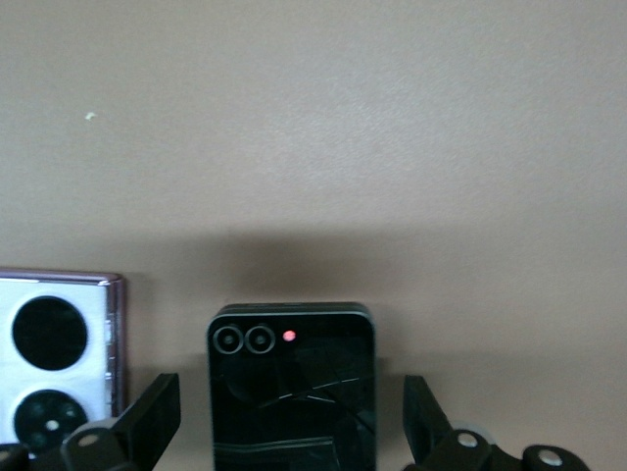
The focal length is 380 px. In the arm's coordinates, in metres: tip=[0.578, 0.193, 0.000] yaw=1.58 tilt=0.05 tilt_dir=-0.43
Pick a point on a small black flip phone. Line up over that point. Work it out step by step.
Small black flip phone: pixel (294, 378)
Where the gripper would land: (292, 383)
Error right in the image ≈ 0.001 m
Error up in the image ≈ 0.004 m
Image right, in the arm's axes = (cos(yaw), sin(yaw)) = (cos(1.58), sin(1.58)) = (-0.009, 1.000)
Image up, in the arm's axes = (-sin(yaw), cos(yaw)) = (-1.000, -0.009)
Move = error right · image right + error up · image up = 0.001 · (-0.009, 1.000) + 0.004 · (-1.000, -0.009) = (-0.004, 0.001) m
New position = tip + move = (0.578, 0.193) + (-0.004, 0.001) = (0.574, 0.194) m
Length of the move = √((-0.004)² + 0.001²) = 0.004 m
Already lined up (within 0.02 m)? 0.004 < 0.02, so yes
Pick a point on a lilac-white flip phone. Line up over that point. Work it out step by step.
Lilac-white flip phone: pixel (55, 372)
Where the gripper would land: (292, 383)
Error right in the image ≈ -0.100 m
Error up in the image ≈ 0.009 m
Image right, in the arm's axes = (cos(yaw), sin(yaw)) = (cos(1.58), sin(1.58)) = (-0.009, 1.000)
Image up, in the arm's axes = (-sin(yaw), cos(yaw)) = (-1.000, -0.009)
Move = error right · image right + error up · image up = -0.100 · (-0.009, 1.000) + 0.009 · (-1.000, -0.009) = (-0.008, -0.100) m
New position = tip + move = (0.578, 0.193) + (-0.008, -0.100) = (0.570, 0.093) m
Length of the move = √((-0.008)² + (-0.100)²) = 0.100 m
Already lined up (within 0.02 m)? 0.100 ≥ 0.02, so no
